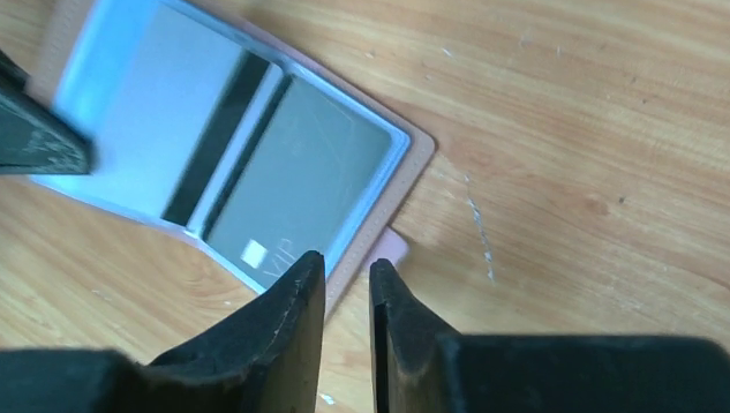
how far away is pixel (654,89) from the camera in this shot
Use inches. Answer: 6.7 inches
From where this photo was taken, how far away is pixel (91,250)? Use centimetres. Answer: 27.7 centimetres
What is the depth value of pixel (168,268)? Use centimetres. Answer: 25.6 centimetres
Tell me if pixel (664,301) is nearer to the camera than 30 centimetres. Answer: yes
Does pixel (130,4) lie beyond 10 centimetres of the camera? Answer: yes
